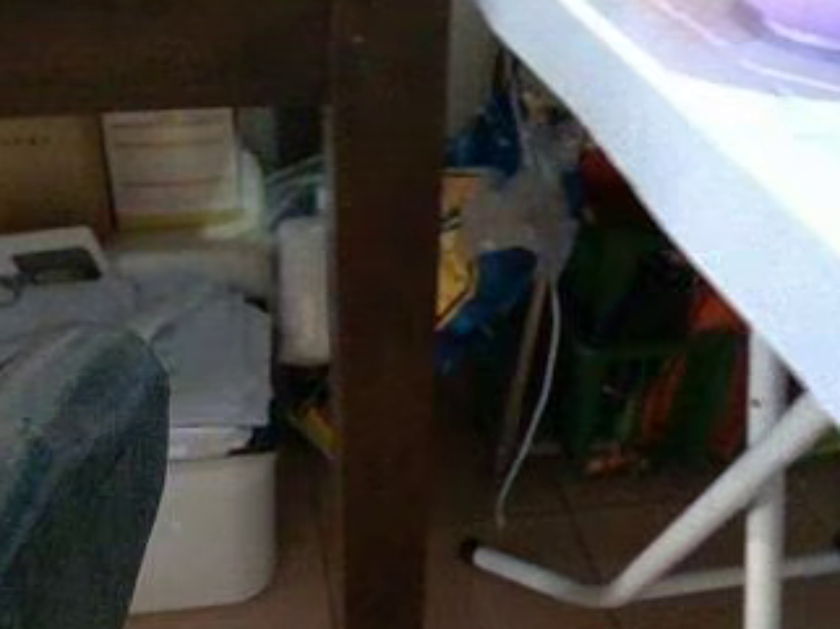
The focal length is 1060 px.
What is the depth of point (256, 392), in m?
0.938
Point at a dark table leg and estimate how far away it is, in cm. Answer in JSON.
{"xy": [390, 9], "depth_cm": 52.4}
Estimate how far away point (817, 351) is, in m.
0.258
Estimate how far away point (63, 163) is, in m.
1.033
